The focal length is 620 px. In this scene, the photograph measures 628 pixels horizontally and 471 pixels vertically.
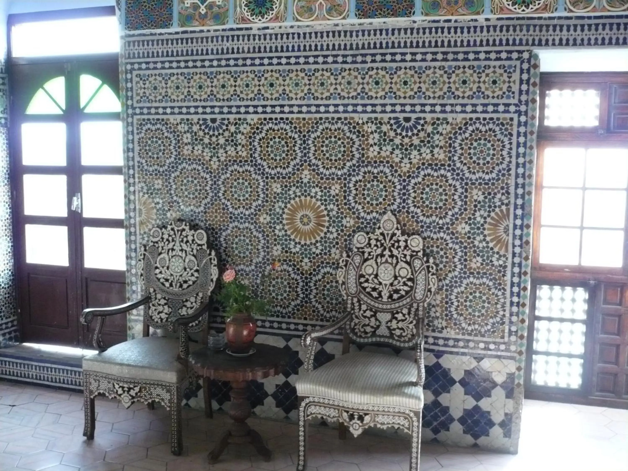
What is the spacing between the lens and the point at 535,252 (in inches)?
174

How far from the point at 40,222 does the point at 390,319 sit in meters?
2.96

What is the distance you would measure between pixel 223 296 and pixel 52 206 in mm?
2002

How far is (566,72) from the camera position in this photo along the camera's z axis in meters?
4.18

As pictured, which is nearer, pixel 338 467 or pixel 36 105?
pixel 338 467

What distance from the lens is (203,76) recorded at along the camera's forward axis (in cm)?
425

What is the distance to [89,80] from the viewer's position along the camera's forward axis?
4.77 metres

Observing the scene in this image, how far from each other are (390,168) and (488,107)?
27.5 inches

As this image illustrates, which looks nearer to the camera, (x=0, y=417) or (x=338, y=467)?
(x=338, y=467)

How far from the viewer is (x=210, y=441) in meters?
3.91

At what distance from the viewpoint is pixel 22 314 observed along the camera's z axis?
5.17 m

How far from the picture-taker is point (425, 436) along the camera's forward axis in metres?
3.99

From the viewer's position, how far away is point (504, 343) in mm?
3857

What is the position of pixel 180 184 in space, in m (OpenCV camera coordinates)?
(-0.94, -0.35, 4.38)

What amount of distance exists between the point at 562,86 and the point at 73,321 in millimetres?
4065

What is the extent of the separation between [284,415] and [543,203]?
7.64 ft

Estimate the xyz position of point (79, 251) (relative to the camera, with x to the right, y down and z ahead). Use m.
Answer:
(-1.85, 0.12, 4.92)

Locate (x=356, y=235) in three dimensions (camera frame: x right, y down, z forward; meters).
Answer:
(0.27, 0.00, 3.99)

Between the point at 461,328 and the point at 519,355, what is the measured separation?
38cm

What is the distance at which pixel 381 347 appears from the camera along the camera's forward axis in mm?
4043
